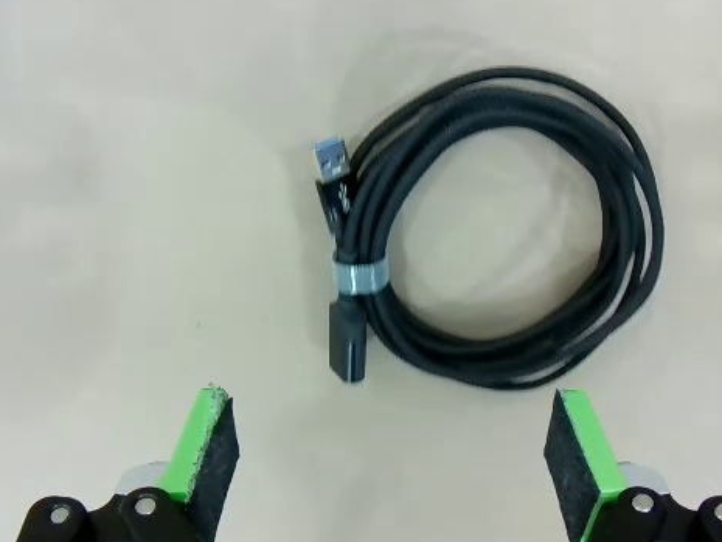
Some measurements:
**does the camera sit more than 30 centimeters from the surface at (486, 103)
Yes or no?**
no

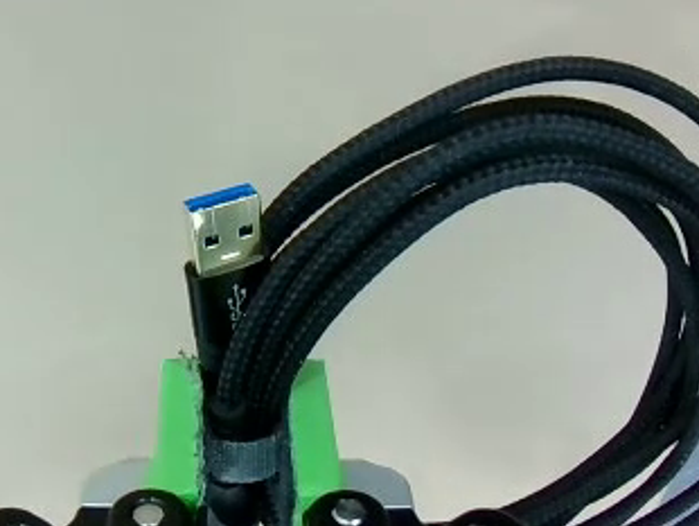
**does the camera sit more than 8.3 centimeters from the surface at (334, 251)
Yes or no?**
yes

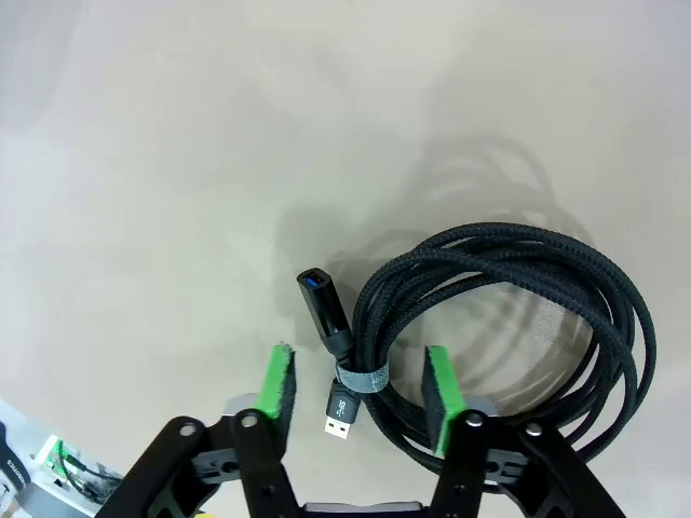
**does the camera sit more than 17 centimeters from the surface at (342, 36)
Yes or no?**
no

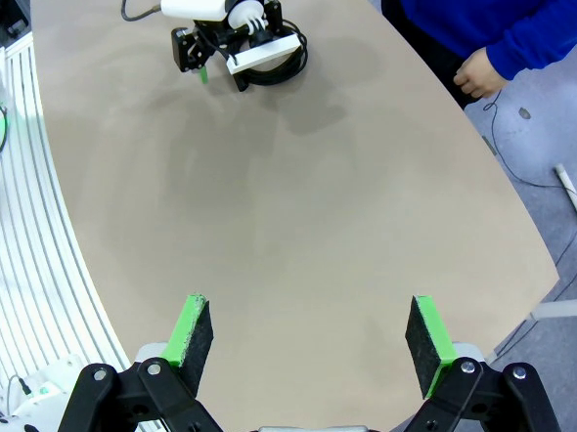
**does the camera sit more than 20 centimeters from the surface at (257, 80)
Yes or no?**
yes

